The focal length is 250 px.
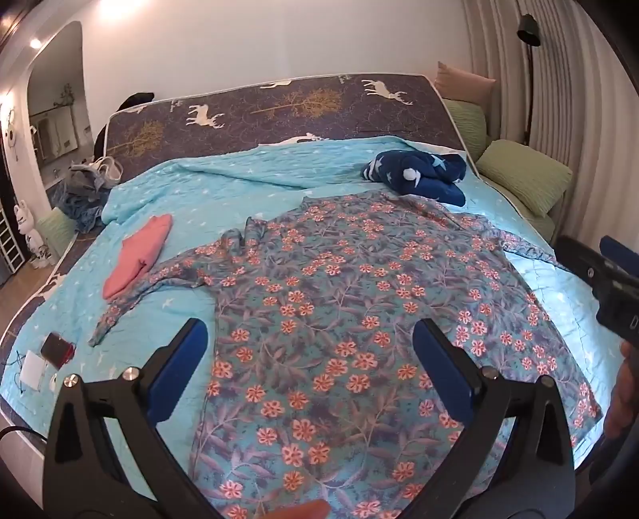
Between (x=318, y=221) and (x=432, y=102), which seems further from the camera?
(x=432, y=102)

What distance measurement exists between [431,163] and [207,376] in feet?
1.782

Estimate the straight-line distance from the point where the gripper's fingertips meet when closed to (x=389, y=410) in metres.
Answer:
0.111

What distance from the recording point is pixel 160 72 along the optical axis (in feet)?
3.263

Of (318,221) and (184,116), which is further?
(184,116)

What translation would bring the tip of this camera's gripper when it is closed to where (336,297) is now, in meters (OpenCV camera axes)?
(0.032, 0.018, 0.150)

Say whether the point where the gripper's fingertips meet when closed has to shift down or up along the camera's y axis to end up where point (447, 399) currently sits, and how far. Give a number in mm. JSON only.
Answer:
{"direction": "down", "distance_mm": 18}

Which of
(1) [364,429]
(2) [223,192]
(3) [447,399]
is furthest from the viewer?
(2) [223,192]

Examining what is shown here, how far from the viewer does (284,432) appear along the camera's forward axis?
15.3cm

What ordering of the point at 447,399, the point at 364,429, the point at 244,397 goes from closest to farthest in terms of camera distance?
1. the point at 447,399
2. the point at 364,429
3. the point at 244,397

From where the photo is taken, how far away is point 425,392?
0.520 feet

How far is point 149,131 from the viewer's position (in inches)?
41.57

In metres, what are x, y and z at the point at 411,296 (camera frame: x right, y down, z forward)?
(0.116, 0.050, 0.257)

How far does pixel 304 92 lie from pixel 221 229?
0.966m

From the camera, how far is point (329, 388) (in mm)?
183

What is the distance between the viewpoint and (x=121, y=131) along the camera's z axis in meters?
1.009

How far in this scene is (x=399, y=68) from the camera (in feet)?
3.463

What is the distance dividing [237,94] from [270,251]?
1.217 m

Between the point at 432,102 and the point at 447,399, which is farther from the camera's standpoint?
the point at 432,102

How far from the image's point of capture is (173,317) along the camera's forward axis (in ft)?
1.042

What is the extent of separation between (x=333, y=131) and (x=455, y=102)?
0.723 m

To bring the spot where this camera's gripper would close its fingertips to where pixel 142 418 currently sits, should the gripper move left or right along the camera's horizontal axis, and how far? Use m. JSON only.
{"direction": "left", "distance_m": 0.044}

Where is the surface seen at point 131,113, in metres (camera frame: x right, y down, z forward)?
(-1.057, -0.824, 0.989)

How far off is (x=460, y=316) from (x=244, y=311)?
24.3cm

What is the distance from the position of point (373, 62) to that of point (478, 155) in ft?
2.561

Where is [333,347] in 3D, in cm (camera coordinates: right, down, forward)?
(2.3, 9.0, 22.1)

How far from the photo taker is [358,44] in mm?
993
